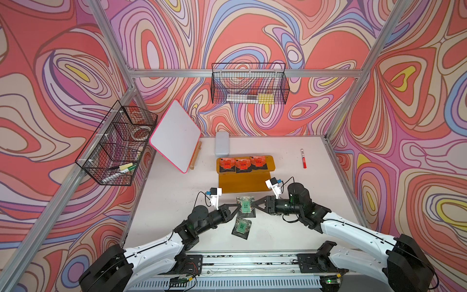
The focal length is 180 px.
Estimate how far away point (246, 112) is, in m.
1.120
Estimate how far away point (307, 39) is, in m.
0.822
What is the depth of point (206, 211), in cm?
62.3
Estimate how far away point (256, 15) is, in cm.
75.3
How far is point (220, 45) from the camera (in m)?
0.837
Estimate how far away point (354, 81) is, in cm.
95.0
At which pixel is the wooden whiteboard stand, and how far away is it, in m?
(194, 158), 1.050 m
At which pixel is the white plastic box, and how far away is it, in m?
(222, 141), 1.183 m
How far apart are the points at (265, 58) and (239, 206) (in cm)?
72.2
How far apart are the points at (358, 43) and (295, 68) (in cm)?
28.3
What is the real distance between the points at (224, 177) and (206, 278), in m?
0.477
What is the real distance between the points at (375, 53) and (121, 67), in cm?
120.0
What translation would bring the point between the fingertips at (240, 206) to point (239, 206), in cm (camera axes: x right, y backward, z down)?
-0.3, 0.6, 0.0
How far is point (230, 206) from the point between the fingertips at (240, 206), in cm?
5.1
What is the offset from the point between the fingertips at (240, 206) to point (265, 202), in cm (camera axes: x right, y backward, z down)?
9.7, 5.4, -3.2
